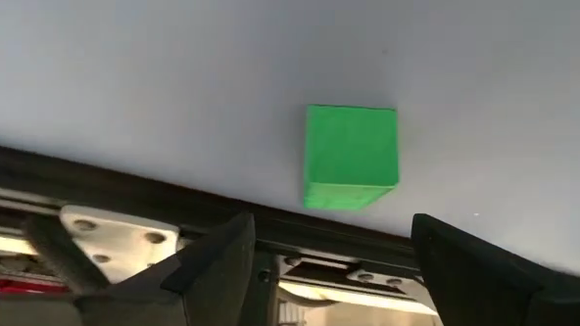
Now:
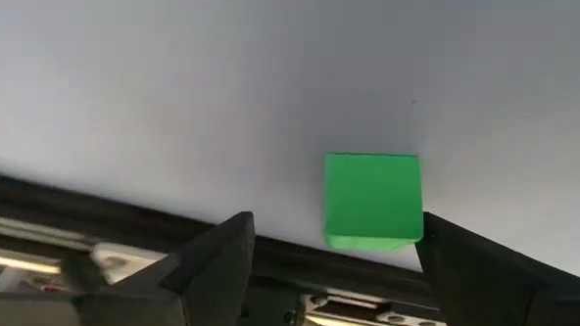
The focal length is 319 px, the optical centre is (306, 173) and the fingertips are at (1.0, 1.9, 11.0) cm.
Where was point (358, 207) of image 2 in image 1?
[336, 156]
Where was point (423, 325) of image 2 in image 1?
[391, 282]
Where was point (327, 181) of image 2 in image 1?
[308, 134]
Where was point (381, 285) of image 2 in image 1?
[355, 245]
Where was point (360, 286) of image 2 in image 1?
[333, 246]
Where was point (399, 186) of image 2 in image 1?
[376, 138]
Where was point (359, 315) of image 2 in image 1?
[329, 276]
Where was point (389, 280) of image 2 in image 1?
[363, 241]
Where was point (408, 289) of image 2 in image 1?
[380, 249]
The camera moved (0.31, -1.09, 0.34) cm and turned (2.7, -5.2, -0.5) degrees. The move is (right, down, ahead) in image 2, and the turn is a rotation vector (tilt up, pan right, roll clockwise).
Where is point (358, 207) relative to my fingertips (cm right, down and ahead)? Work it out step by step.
In image 1: (336, 156)
Lens distortion: small
Without the rotation = (336, 156) rotated by (-2.7, 5.2, 0.5) degrees = (366, 171)
Shift in y = 171 - 207 = -36 px
Pixels from centre = 171 - 173 = -2 px
Depth = (focal length × move down - pixels from centre × move ahead) / shift = (319 × (-1.09) - (-2) × 0.34) / (-36) = (-347.71 - (-0.68)) / (-36) = -347.03 / (-36) = 9.6 cm
Right of the camera = (x - centre x) × depth / focal length = (358 - 306) × 9.6 / 319 = 1.6 cm
Down from the camera = (y - centre y) × depth / focal length = (207 - 173) × 9.6 / 319 = 1.0 cm
Offset = (right, down, depth) - fingertips = (1.6, 1.0, 9.6) - (1.0, 1.9, 11.0) = (0.6, -0.9, -1.4) cm
Would closing now pinch that exact spot? maybe
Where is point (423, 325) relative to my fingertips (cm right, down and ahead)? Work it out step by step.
In image 1: (391, 282)
Lens distortion: small, but the shift is too small to rely on once the turn is undone
Estimated depth ≈ 18.0 cm
Right of the camera ≈ 6.7 cm
Down from the camera ≈ 8.7 cm
Offset = (right, down, depth) - fingertips = (6.7, 8.7, 18.0) - (1.0, 1.9, 11.0) = (5.7, 6.8, 7.0) cm
Would closing now pinch that exact spot? no
